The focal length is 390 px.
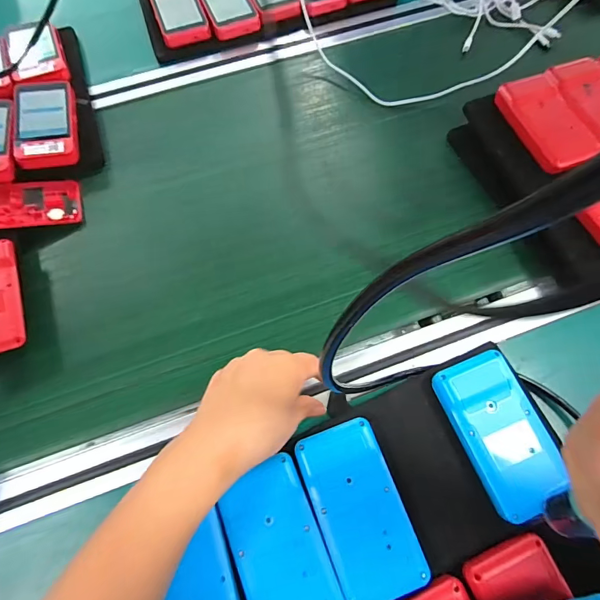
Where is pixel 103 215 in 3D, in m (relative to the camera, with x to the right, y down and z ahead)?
(-0.228, -0.098, 0.462)

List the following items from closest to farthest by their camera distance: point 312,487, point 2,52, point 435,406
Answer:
point 312,487 < point 435,406 < point 2,52

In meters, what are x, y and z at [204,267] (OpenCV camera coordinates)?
(-0.110, -0.037, 0.455)

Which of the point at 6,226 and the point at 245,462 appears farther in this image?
the point at 6,226

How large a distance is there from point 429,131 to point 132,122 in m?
0.379

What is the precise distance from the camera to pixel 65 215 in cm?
44.7

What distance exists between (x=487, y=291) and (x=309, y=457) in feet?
0.876

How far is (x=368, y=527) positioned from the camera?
0.277m

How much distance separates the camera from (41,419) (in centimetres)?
37.6

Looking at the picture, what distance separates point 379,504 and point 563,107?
0.456 metres

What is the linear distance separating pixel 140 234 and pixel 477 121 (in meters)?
0.416

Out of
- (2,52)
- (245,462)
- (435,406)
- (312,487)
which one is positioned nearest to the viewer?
(245,462)

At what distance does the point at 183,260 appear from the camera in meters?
0.459

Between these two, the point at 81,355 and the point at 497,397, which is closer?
the point at 497,397

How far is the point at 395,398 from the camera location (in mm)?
330

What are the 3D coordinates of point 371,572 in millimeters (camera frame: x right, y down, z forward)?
(50, 192, 267)

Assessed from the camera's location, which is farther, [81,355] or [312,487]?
[81,355]

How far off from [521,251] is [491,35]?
0.350 metres

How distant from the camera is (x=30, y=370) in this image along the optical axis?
39.1cm

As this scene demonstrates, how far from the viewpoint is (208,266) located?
0.455 metres

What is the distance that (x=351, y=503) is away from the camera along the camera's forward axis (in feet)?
0.929

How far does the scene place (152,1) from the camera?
0.561m

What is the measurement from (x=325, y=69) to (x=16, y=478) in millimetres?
576
